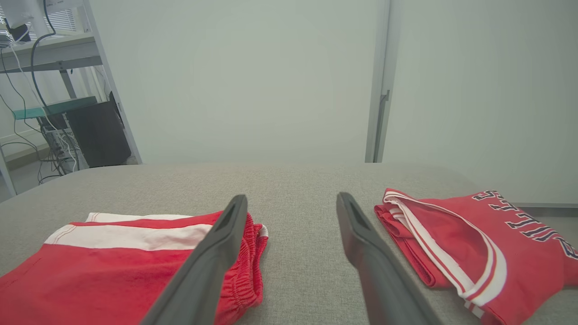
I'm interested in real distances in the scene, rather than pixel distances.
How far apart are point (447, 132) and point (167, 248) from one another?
89.6cm

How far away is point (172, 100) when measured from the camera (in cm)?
84.3

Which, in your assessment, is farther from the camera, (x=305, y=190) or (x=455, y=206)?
(x=305, y=190)

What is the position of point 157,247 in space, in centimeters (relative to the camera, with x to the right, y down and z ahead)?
(-16.8, 8.4, 28.2)

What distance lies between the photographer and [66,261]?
265 mm

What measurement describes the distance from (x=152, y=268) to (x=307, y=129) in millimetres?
688

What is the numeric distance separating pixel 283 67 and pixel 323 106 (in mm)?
186

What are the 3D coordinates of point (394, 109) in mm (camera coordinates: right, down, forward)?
(362, -244, 755)

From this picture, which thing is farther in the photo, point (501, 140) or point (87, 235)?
point (501, 140)

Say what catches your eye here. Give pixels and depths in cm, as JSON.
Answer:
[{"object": "shorts", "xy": [103, 266], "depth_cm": 25.9}]

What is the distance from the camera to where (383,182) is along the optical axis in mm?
425

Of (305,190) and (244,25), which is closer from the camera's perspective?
(305,190)

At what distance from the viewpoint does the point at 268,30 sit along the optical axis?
700 mm

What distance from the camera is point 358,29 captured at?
26.30 inches

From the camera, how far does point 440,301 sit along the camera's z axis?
0.720ft

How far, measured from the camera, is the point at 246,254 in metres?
0.232

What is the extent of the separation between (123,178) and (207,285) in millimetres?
576

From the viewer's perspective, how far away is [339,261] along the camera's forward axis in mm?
266
